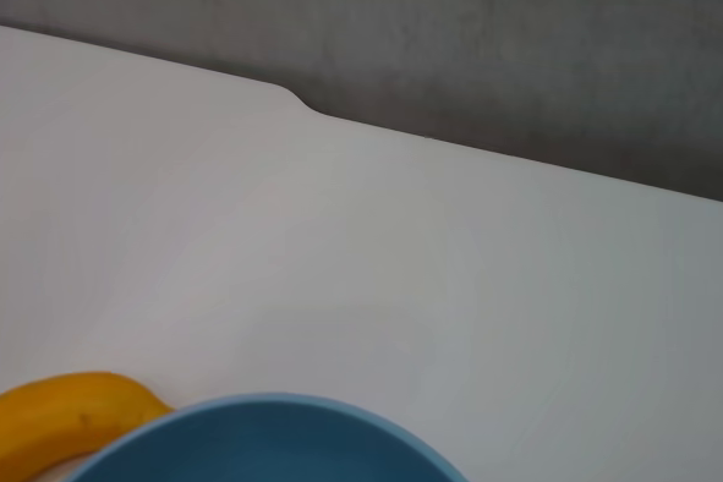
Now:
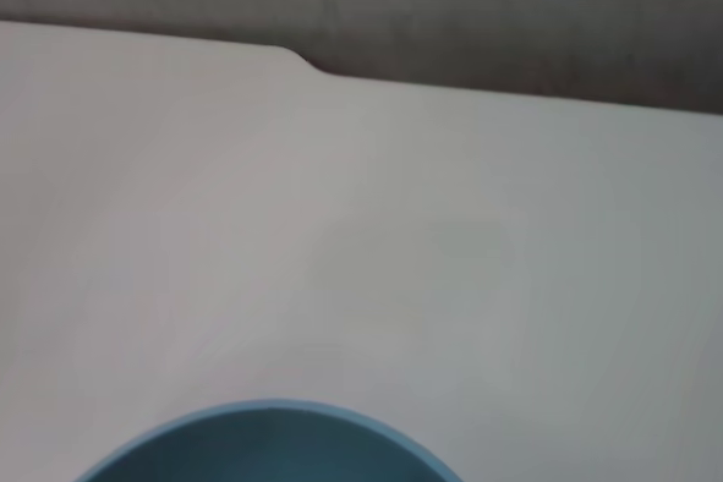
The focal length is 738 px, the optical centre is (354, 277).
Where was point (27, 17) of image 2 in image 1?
[41, 28]
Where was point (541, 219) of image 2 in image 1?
[497, 253]
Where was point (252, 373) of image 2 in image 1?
[229, 354]
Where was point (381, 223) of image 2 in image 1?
[356, 241]
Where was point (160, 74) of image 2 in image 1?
[164, 93]
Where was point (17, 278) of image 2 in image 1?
[12, 252]
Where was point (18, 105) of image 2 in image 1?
[26, 104]
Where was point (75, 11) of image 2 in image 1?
[89, 29]
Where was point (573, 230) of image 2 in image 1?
[523, 265]
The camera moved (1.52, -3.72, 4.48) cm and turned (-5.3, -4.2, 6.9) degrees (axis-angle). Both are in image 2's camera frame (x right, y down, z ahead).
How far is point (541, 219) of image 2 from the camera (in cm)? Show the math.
Same point in image 1: (497, 253)
Lens distortion: small
Without the rotation = (497, 253) rotated by (5.3, 4.2, -6.9) degrees = (547, 163)
Disparity in y = 163 - 219 = -56 px
Pixels from centre = 163 - 277 = -114 px
Depth = (focal length * move down - pixels from centre * move ahead) / disparity = (738 * (-3.72) - (-114) * 4.48) / (-56) = (-2745.36 - (-510.72)) / (-56) = -2234.64 / (-56) = 39.9 cm
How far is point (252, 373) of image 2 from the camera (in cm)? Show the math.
Same point in image 1: (229, 354)
Lens distortion: small
Without the rotation = (229, 354) rotated by (5.3, 4.2, -6.9) degrees = (290, 296)
Disparity in y = 296 - 373 = -77 px
Pixels from centre = 296 - 277 = 19 px
Depth = (focal length * move down - pixels from centre * move ahead) / disparity = (738 * (-3.72) - 19 * 4.48) / (-77) = (-2745.36 - 85.12) / (-77) = -2830.48 / (-77) = 36.8 cm
